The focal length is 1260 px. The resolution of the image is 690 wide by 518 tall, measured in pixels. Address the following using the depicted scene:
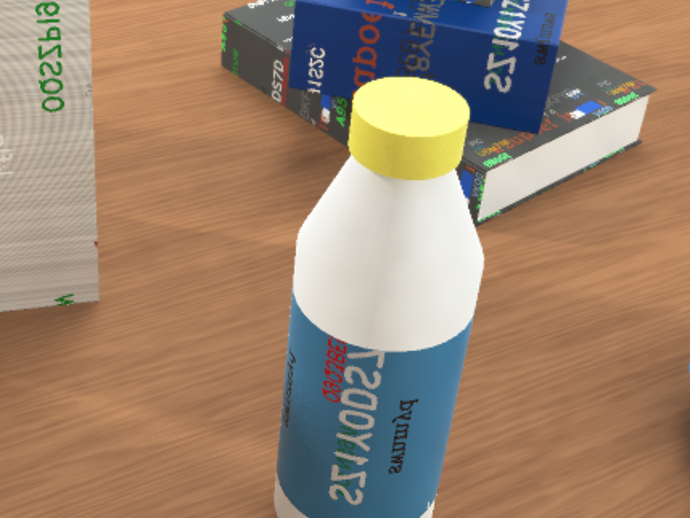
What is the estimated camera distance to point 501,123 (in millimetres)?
560

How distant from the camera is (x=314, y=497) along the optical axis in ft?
1.264

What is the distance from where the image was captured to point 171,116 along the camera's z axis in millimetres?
602

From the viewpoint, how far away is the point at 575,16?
725mm

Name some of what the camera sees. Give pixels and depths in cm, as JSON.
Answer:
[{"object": "box", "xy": [438, 32], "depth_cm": 54.2}, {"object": "bottle", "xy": [378, 330], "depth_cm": 33.9}]

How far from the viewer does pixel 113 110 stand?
0.602m

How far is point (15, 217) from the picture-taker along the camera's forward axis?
1.483 ft

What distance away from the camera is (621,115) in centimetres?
59.6

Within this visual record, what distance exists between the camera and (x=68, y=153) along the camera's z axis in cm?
44.3
